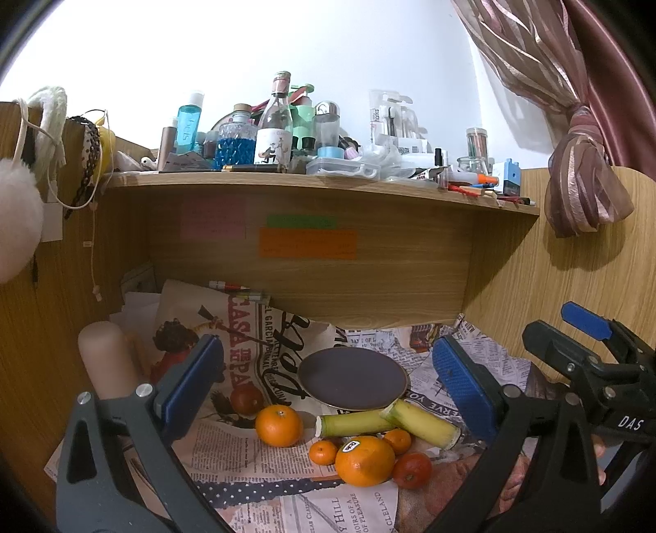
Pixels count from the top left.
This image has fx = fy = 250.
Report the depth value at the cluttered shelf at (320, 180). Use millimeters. 289 millimeters
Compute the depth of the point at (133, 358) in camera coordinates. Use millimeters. 296 millimeters
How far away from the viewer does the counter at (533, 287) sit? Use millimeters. 374 millimeters
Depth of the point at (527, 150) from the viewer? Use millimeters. 400 millimeters
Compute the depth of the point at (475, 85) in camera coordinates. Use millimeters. 508 millimeters
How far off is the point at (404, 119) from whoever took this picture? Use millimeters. 451 millimeters
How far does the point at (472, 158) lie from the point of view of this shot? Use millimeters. 421 millimeters
